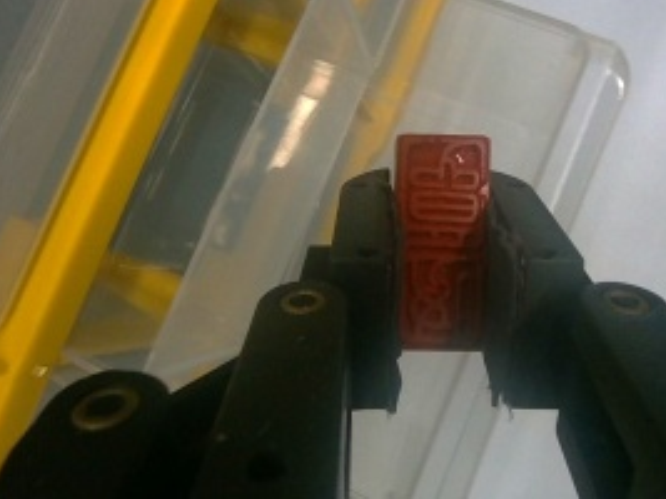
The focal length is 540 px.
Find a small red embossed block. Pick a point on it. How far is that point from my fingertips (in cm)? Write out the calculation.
Where the fingertips would meet: at (428, 235), depth ≈ 11.4 cm
Small red embossed block: at (442, 160), depth ≈ 9.1 cm
Forward = object depth - fingertip depth = 9.1 - 11.4 = -2.3 cm
Right of the fingertips ≈ 0.1 cm
Down from the fingertips ≈ -1.4 cm
Straight-line distance = √(forward² + right² + down²) = √((-2.3)² + 0.1² + (-1.4)²) = 2.7 cm
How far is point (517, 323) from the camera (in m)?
0.076
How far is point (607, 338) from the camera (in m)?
0.064
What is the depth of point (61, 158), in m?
0.120
